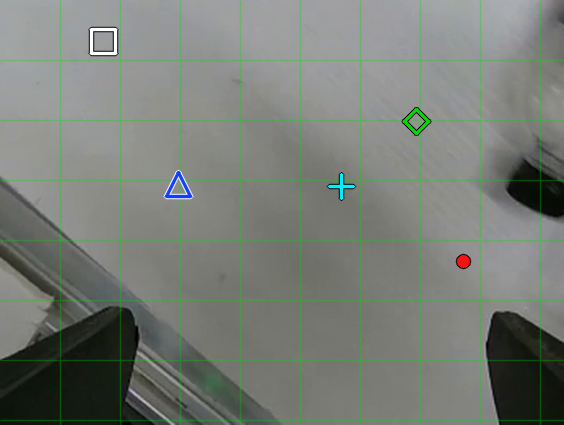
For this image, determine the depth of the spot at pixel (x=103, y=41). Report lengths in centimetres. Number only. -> 33.6
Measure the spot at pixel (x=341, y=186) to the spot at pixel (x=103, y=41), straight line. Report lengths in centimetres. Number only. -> 14.2
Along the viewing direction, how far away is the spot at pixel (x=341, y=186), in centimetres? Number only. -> 32.1
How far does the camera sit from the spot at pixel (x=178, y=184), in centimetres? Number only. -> 34.5
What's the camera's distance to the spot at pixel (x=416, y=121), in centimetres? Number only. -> 30.3
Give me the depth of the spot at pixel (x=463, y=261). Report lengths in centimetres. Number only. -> 31.3
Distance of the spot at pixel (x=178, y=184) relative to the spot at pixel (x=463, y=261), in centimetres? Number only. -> 15.4
